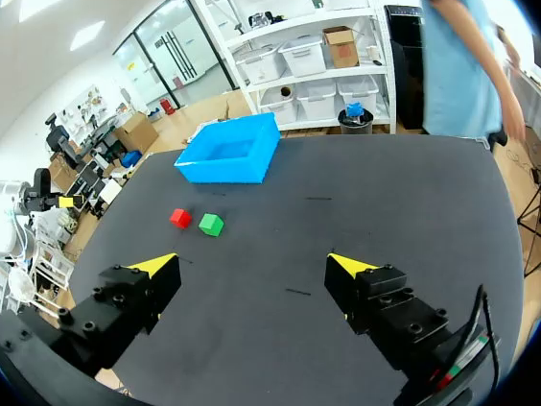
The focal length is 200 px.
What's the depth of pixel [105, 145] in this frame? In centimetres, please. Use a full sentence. The camera sees pixel [105, 145] at a depth of 271 cm.
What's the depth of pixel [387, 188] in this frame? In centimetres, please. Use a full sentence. The camera sees pixel [387, 188] at a depth of 30 cm.
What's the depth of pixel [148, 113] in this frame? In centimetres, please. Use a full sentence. The camera sees pixel [148, 113] at a depth of 364 cm.
